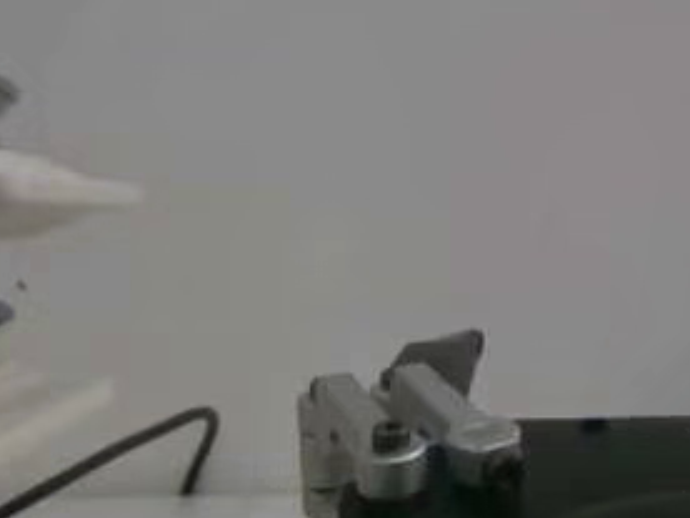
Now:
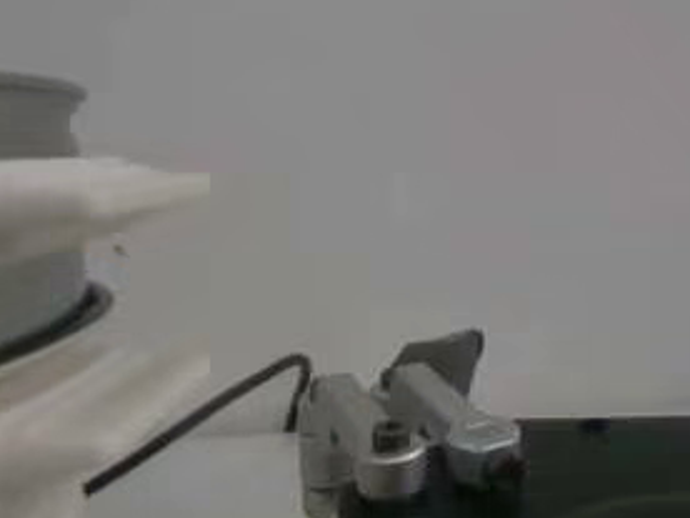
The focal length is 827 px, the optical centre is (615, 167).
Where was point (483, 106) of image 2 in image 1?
[426, 161]
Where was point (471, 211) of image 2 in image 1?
[404, 267]
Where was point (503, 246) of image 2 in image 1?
[434, 305]
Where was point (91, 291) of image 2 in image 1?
out of view
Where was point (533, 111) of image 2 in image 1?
[476, 170]
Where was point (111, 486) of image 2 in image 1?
out of view
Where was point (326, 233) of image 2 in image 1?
[249, 280]
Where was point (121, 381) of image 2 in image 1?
[13, 392]
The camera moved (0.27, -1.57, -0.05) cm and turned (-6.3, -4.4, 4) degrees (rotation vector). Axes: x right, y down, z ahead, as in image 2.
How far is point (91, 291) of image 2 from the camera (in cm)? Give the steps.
Same point in image 1: out of view, so can't triangulate
Estimated depth ≈ 28.0 cm
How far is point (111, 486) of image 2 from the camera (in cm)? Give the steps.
Same point in image 1: out of view, so can't triangulate
Estimated depth ≈ 47.5 cm
